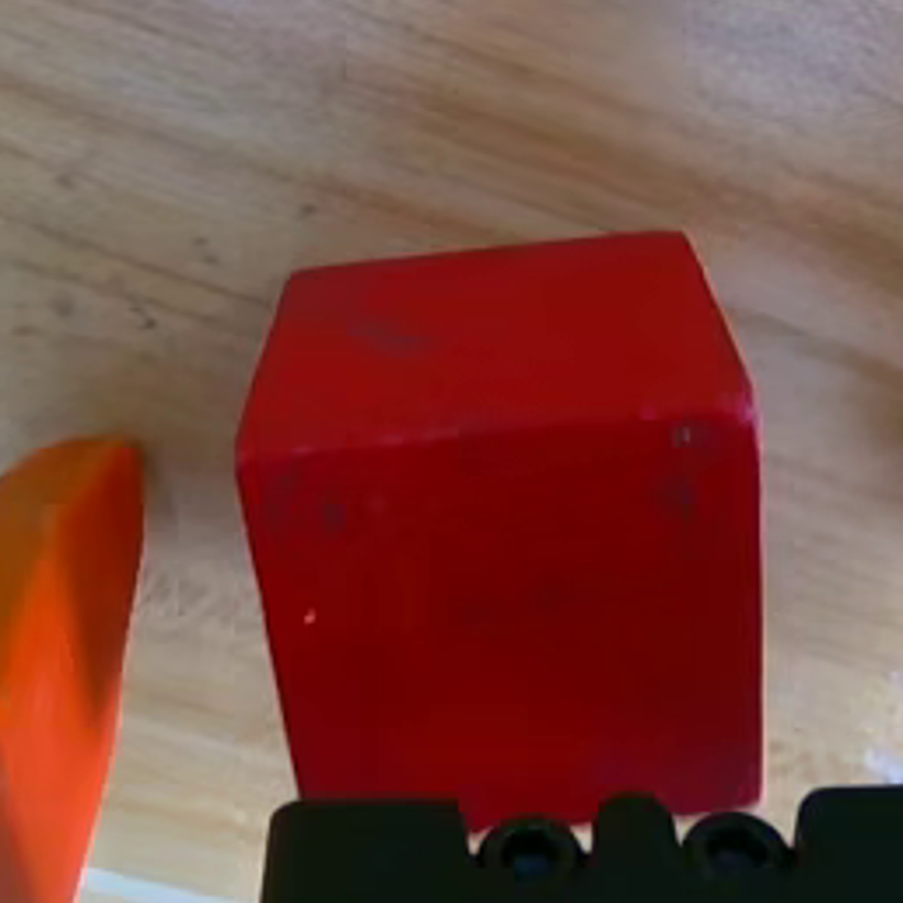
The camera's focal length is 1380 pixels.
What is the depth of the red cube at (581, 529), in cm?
10.5
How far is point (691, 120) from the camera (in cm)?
13.3
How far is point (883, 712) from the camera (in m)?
0.16
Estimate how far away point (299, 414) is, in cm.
10.7
